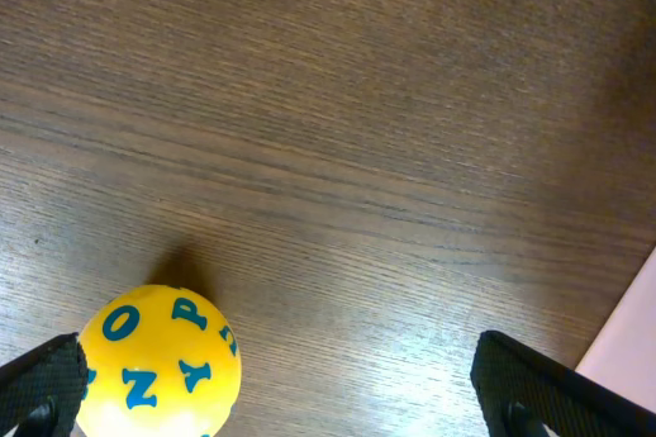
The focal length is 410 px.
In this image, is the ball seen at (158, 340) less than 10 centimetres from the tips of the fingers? Yes.
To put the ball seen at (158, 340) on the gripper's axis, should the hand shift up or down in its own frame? Down.
